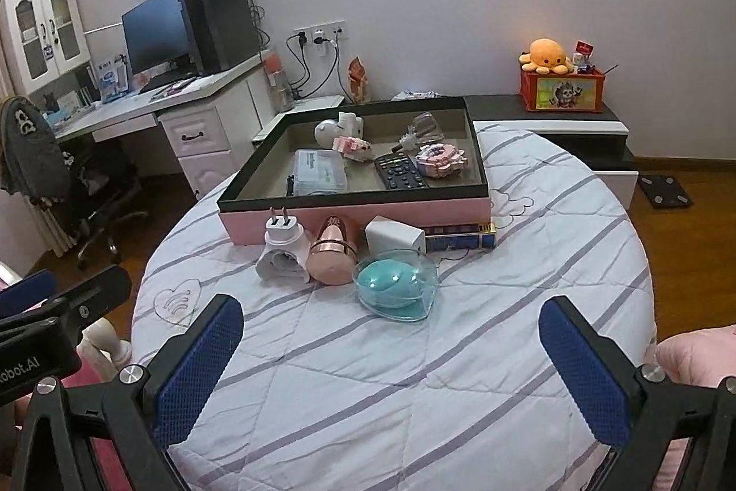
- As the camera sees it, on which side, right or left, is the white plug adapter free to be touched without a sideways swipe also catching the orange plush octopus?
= left
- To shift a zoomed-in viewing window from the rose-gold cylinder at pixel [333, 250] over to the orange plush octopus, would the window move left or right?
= right
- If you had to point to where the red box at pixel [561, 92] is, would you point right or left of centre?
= right
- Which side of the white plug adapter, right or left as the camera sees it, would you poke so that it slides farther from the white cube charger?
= right
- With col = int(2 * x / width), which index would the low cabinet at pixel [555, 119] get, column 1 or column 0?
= column 1
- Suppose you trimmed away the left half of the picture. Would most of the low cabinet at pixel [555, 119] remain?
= yes
